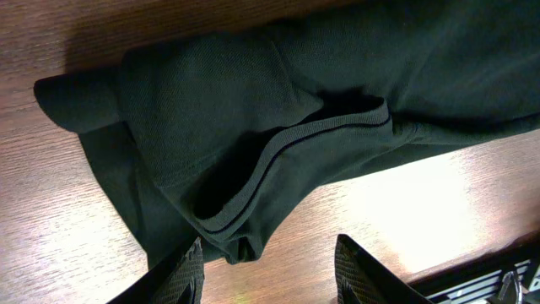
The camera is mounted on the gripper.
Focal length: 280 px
From the hand camera, give the garment located at (231, 119)'s vertical offset from the gripper centerline.

2.1 centimetres up

Sideways distance, fingertips to the garment located at (231, 119)?

2.1 centimetres to the left

How much more forward travel do the fingers need to be level with the garment located at (231, 119)?

approx. 7.5 centimetres

